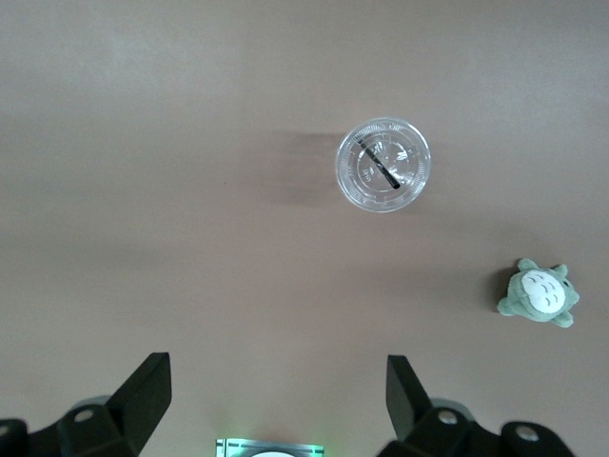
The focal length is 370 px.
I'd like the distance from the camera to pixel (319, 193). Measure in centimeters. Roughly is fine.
Approximately 53cm.
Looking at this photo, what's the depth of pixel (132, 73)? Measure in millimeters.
Approximately 487mm.
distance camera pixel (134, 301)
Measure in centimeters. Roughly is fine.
Approximately 58cm.
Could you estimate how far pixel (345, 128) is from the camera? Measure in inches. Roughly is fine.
Approximately 20in.
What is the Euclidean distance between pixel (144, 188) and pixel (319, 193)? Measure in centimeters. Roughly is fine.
Approximately 25cm.
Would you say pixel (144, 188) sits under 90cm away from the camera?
Yes.
